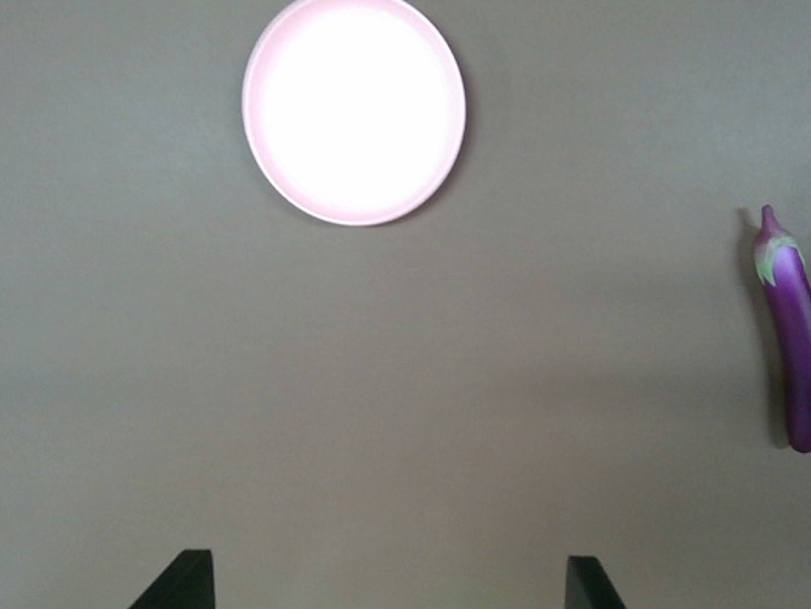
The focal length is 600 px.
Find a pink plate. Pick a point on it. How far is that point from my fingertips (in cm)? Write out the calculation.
Where the fingertips would meet: at (390, 590), depth ≈ 16.4 cm
Pink plate: at (354, 105), depth ≈ 54.4 cm
Forward = object depth − fingertip depth = 54.4 − 16.4 = 38.0 cm
Right of the fingertips ≈ -5.7 cm
Down from the fingertips ≈ -29.7 cm
Straight-line distance = √(forward² + right² + down²) = √(38.0² + (-5.7)² + (-29.7)²) = 48.6 cm
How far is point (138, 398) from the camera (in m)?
0.641
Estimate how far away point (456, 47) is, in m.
0.535
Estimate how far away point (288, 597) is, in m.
0.700
